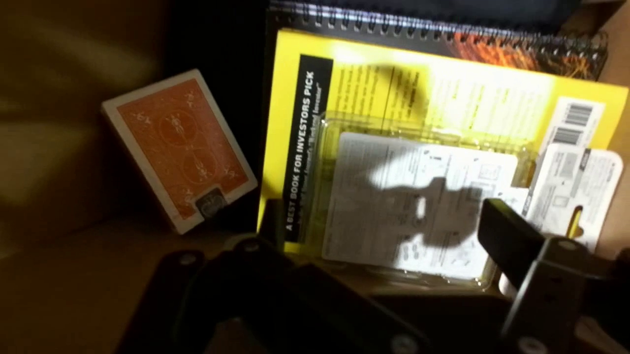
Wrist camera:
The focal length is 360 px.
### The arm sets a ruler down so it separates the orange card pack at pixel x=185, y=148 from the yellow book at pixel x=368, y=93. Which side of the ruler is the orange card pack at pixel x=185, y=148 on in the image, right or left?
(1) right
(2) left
2

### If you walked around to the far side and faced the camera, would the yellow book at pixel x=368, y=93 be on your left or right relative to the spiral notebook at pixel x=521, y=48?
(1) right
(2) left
1

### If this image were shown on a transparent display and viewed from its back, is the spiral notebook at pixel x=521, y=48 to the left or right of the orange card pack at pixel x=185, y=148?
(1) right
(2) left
2

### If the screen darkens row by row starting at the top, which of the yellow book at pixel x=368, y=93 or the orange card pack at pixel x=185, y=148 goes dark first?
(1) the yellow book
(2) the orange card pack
1

